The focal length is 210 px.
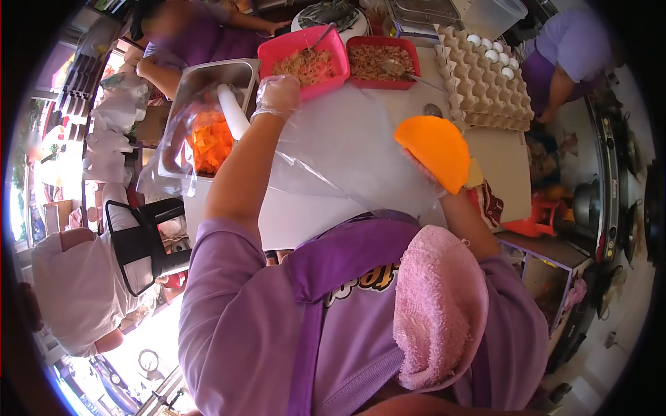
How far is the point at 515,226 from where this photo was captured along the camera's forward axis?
0.86m

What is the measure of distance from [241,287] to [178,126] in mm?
443

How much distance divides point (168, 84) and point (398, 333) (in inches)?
34.07

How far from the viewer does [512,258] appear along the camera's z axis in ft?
3.48

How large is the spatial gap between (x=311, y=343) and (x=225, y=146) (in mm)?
452

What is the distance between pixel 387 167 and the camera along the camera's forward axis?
52.4 centimetres

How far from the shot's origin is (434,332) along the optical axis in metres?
0.09

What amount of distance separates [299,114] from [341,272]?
1.412ft

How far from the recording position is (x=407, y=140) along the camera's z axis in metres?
0.43

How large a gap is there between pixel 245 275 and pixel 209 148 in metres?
0.34

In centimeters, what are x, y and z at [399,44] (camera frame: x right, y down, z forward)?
(18.3, -49.4, 45.4)

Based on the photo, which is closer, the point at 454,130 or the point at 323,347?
the point at 323,347

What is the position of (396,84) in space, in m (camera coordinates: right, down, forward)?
(0.161, -0.351, 0.484)

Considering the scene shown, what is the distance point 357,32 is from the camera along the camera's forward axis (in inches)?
20.65

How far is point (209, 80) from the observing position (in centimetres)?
46.1

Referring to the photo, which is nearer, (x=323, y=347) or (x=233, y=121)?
(x=323, y=347)

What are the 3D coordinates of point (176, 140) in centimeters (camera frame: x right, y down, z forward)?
(-39.8, -18.2, 39.3)

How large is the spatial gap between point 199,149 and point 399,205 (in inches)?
19.59

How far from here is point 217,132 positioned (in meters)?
0.41

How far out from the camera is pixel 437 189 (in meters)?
0.42
